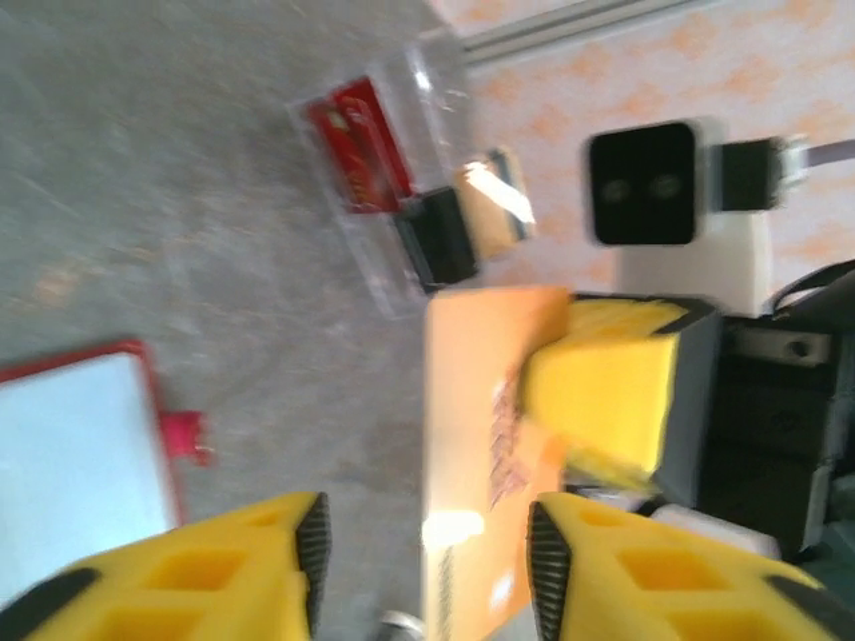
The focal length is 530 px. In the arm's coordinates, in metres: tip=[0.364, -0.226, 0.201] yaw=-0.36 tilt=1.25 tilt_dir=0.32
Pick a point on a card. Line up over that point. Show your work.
Card: at (474, 440)
Where the gripper would land: left of the picture
Gap right in the picture ~ 0.022 m
Gap up in the picture ~ 0.013 m
Picture right, in the arm's axes = (cos(yaw), sin(yaw)) = (cos(-0.36), sin(-0.36)) = (0.936, -0.352)
Picture up, in the arm's axes = (-sin(yaw), cos(yaw)) = (0.352, 0.936)
Move = gap right * picture right + gap up * picture up = 0.022 * (0.936, -0.352) + 0.013 * (0.352, 0.936) = (0.025, 0.004) m
New position = tip + move = (0.364, -0.226) + (0.025, 0.004) = (0.389, -0.222) m
Distance to move = sqrt(0.025**2 + 0.004**2) = 0.025 m
Lined up already (within 0.02 m)? 0.025 >= 0.02, so no
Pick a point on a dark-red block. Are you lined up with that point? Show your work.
Dark-red block: at (360, 127)
Where the gripper would land: left of the picture
Gap right in the picture ~ 0.197 m
Gap up in the picture ~ 0.217 m
Picture right, in the arm's axes = (cos(yaw), sin(yaw)) = (cos(-0.36), sin(-0.36)) = (0.936, -0.352)
Picture up, in the arm's axes = (-sin(yaw), cos(yaw)) = (0.352, 0.936)
Move = gap right * picture right + gap up * picture up = 0.197 * (0.936, -0.352) + 0.217 * (0.352, 0.936) = (0.261, 0.134) m
New position = tip + move = (0.364, -0.226) + (0.261, 0.134) = (0.625, -0.092) m
Distance to move = sqrt(0.261**2 + 0.134**2) = 0.293 m
Lined up (within 0.02 m)? 0.293 >= 0.02, so no
